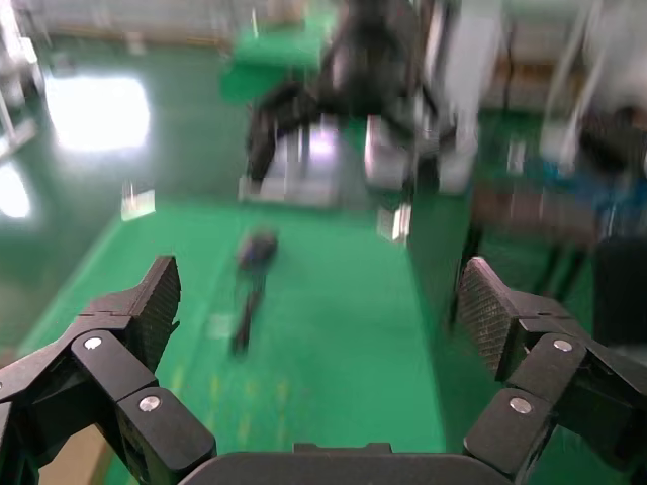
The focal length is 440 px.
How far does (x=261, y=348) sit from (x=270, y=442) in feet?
0.37

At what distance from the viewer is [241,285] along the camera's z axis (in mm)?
586

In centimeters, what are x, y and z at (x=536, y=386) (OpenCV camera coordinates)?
(4.4, 3.0, 9.3)

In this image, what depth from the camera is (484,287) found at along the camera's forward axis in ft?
0.47

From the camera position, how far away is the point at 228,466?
0.07 m

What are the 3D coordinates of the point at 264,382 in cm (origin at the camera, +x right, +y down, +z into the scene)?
(-6.8, 15.9, 49.2)

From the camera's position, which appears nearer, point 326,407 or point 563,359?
point 563,359

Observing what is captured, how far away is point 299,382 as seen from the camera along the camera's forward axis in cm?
49.4

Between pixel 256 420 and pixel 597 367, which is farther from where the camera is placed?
pixel 256 420

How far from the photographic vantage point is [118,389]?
87mm

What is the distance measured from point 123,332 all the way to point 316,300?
0.47 metres

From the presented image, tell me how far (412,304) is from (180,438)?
521 millimetres

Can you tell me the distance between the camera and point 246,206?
69.8cm

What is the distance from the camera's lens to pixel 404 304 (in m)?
0.58

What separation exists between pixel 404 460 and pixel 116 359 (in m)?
0.07

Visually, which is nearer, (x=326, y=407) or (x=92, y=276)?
(x=326, y=407)

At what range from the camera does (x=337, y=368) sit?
507 mm

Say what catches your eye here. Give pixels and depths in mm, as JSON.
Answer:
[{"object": "mouse", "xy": [256, 249], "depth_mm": 621}]
